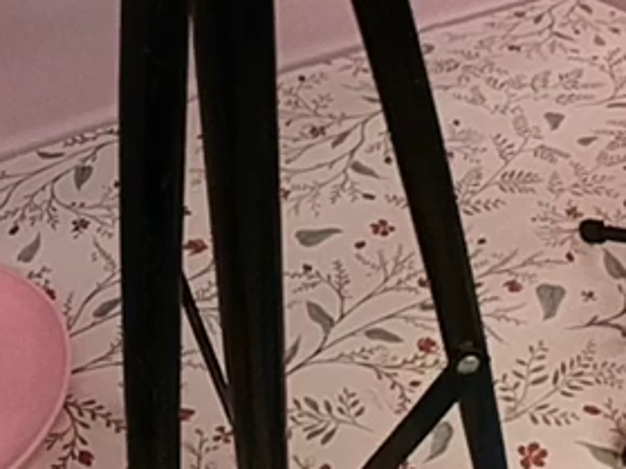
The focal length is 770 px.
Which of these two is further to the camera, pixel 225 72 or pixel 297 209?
pixel 297 209

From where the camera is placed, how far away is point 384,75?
0.566 ft

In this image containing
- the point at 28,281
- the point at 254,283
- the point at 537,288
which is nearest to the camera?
the point at 254,283

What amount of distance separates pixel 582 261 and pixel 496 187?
0.10 m

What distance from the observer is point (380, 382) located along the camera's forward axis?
1.374 ft

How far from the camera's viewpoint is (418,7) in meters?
0.80

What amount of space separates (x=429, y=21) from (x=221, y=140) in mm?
691

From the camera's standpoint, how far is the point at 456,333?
220mm

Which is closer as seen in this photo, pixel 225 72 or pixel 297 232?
pixel 225 72

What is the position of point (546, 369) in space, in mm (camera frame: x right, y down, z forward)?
(133, 78, 422)

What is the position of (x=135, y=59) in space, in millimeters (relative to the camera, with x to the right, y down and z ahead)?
(-33, -32, 136)

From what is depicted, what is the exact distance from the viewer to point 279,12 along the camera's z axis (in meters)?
0.70

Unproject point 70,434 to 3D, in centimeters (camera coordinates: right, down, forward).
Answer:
(-12.7, 10.8, 38.5)

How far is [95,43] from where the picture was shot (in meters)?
0.61

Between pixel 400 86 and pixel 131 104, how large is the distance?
65mm

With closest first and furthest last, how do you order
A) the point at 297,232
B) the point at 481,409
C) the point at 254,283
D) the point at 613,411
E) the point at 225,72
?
1. the point at 225,72
2. the point at 254,283
3. the point at 481,409
4. the point at 613,411
5. the point at 297,232

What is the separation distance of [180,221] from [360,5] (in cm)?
6.1

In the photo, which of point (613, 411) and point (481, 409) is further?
point (613, 411)

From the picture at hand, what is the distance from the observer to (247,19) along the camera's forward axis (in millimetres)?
163

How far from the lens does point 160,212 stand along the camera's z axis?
0.15 metres

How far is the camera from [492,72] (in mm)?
704

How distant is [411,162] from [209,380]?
0.873 feet

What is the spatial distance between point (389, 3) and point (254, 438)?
0.15 meters
